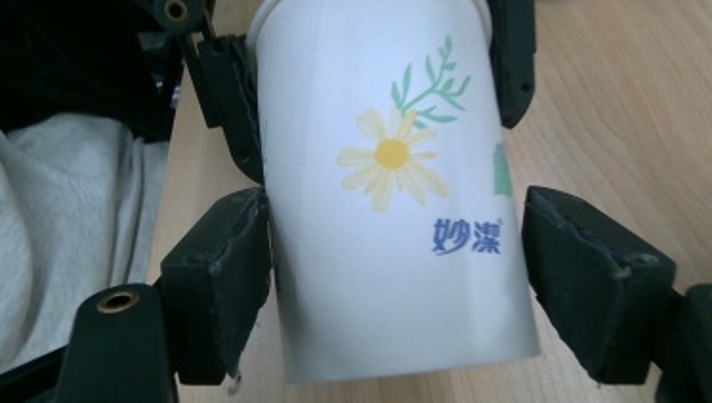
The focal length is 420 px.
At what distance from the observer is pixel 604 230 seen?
0.071 meters

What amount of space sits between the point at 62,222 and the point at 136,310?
193 millimetres

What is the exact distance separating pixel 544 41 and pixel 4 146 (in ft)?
1.044

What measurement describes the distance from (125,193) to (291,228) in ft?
0.707

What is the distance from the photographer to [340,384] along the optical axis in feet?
0.584

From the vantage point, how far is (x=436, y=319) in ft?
0.230

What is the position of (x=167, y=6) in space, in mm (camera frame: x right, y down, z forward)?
(-49, -51, 107)

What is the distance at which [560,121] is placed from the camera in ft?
0.733

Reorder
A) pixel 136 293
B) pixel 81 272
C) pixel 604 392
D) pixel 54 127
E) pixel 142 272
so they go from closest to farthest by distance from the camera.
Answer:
pixel 136 293
pixel 604 392
pixel 81 272
pixel 142 272
pixel 54 127

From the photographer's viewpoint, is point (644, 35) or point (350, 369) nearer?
point (350, 369)

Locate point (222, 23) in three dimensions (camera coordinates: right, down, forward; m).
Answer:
(-0.105, -0.140, 0.325)

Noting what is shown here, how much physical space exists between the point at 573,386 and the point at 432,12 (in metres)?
0.152

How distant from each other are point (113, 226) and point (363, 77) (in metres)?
0.203

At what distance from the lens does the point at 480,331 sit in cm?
7.1

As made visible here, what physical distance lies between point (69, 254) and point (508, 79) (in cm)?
21.2

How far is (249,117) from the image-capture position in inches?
4.60

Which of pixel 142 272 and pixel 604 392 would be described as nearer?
pixel 604 392

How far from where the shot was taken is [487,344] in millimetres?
72

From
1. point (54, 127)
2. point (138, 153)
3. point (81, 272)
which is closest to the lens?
point (81, 272)

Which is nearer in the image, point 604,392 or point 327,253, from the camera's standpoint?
point 327,253

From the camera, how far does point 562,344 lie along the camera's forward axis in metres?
0.169

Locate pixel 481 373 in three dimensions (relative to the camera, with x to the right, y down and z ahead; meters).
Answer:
(0.051, 0.070, 0.169)

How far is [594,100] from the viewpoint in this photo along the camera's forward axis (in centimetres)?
22.6
